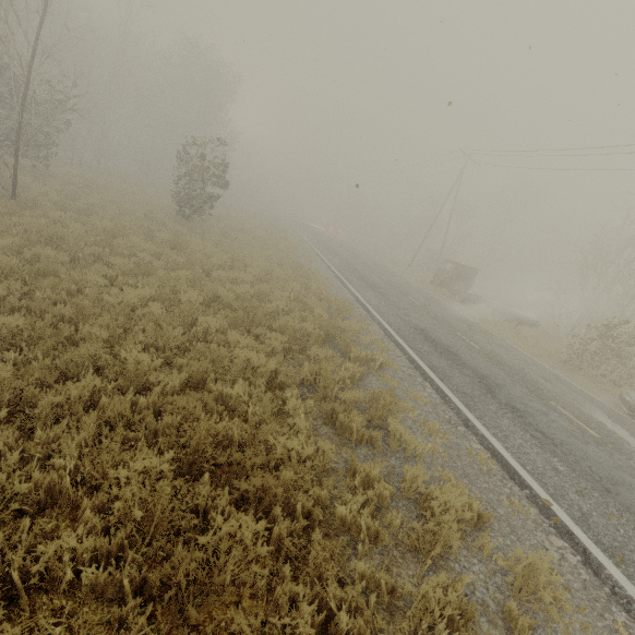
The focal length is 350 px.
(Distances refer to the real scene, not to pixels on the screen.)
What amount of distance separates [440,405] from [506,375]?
4.17m

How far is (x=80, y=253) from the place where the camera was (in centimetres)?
974

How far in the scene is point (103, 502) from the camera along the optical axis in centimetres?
359

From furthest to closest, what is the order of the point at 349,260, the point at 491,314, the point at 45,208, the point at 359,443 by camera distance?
the point at 349,260 → the point at 491,314 → the point at 45,208 → the point at 359,443

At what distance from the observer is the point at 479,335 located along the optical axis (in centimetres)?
1517

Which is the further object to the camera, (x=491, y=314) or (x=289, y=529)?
(x=491, y=314)

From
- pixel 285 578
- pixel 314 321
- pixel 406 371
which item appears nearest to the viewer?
pixel 285 578

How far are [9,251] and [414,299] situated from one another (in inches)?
632

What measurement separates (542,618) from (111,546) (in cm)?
459

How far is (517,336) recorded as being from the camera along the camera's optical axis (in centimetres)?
1820

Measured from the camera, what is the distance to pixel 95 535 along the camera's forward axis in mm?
3328

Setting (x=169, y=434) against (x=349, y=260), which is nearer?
(x=169, y=434)

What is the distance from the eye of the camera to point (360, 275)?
68.7ft

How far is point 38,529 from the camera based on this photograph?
3.28m

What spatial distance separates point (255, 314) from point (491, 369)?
756cm

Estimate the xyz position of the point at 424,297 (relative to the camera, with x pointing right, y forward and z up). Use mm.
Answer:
(6410, 20529, 1193)

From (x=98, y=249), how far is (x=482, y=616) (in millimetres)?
12038

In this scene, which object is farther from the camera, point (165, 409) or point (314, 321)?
point (314, 321)

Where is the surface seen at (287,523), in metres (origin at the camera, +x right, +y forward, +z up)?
(-0.32, 3.84, -2.26)

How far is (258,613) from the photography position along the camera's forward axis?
10.7 feet

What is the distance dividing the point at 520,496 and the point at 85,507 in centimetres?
615

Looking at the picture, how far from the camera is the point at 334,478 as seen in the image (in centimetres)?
498
